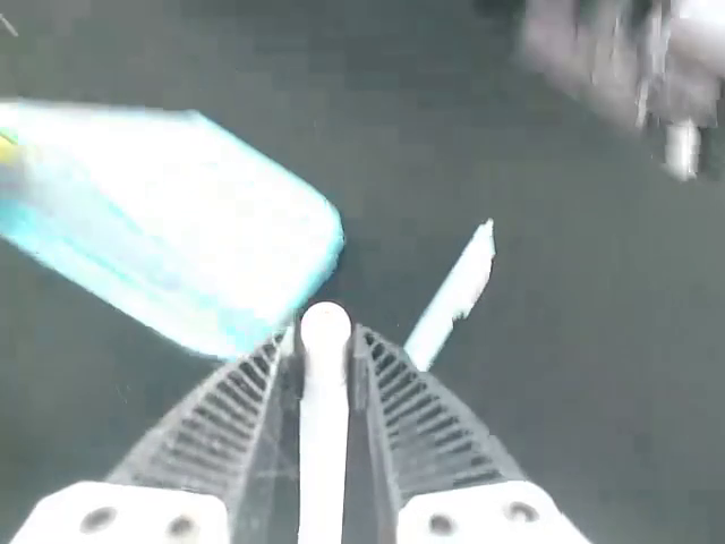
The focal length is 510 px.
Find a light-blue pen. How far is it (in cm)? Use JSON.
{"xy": [453, 297], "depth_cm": 36.1}
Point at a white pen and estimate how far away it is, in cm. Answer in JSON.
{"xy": [323, 431], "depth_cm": 13.1}
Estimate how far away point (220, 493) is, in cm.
8.0
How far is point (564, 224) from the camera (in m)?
0.396
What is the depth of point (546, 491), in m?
0.324
